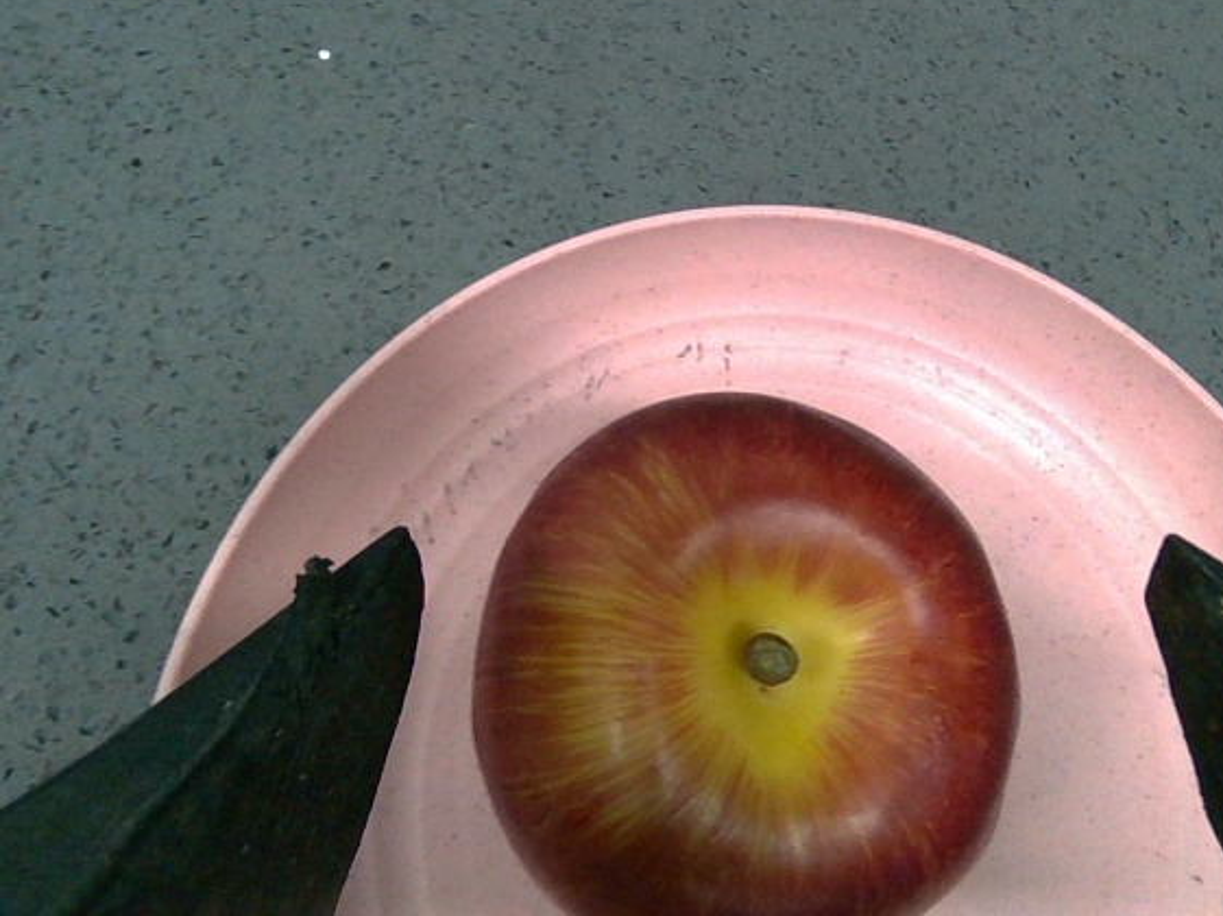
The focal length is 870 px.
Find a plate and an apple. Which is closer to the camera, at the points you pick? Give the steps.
Plate: at (1078, 448), depth ~ 19.0 cm
Apple: at (748, 666), depth ~ 10.2 cm
Compare the depths: 10.2 < 19.0
Closer: apple
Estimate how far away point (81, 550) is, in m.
0.167
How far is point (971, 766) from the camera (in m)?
0.104
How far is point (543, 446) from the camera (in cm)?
17.4
